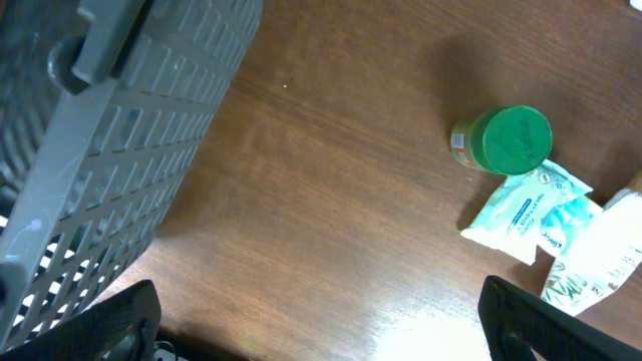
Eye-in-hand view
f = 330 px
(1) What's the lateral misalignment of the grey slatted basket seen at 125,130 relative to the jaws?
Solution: Best guess: 11.0 cm left.
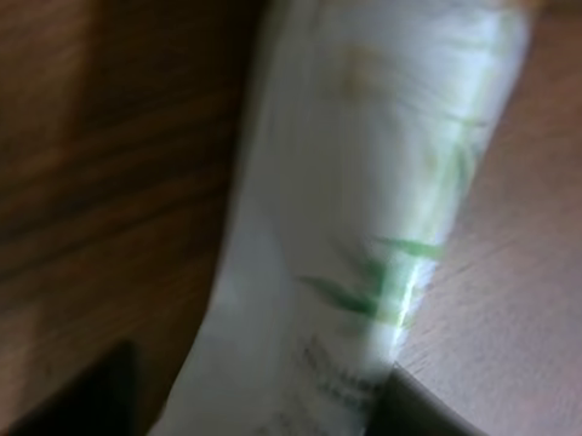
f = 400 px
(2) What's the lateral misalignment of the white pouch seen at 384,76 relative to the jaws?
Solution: Best guess: 4.5 cm right.
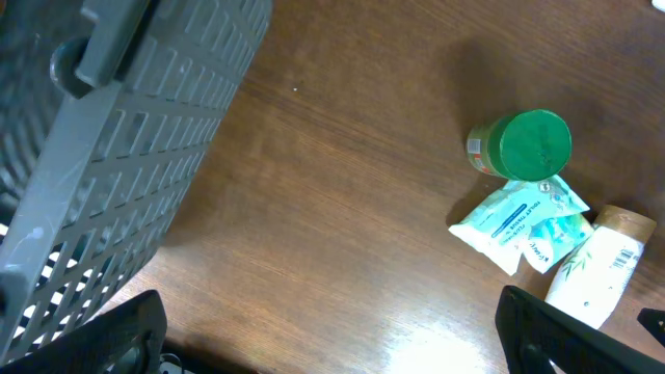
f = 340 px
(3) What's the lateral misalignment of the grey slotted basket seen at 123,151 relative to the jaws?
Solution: Best guess: 11.4 cm left.
